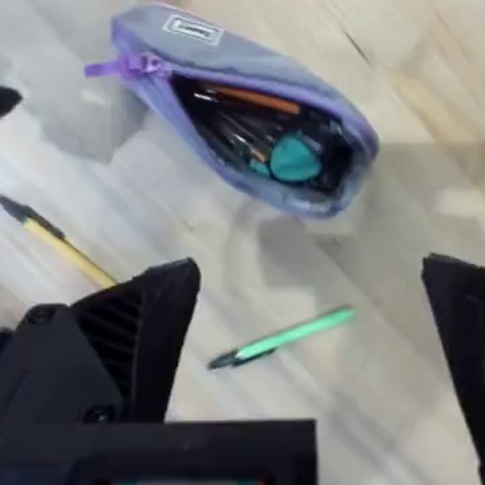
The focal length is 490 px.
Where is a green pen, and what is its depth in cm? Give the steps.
Pixel: (280, 336)
Edge pixels: (208, 368), (354, 311)
Size in pixels = √((354 − 208)² + (368 − 311)²) = 157 px
Physical size ≈ 14.6 cm
Depth = focal length × physical size ÷ size in pixels = 490 × 14.6 ÷ 157 = 45.6 cm
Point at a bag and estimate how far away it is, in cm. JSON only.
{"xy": [241, 115], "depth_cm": 39.1}
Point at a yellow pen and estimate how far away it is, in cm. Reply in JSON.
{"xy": [59, 243], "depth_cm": 44.0}
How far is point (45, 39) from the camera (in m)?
0.413
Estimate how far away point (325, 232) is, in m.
0.436
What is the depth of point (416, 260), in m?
0.437
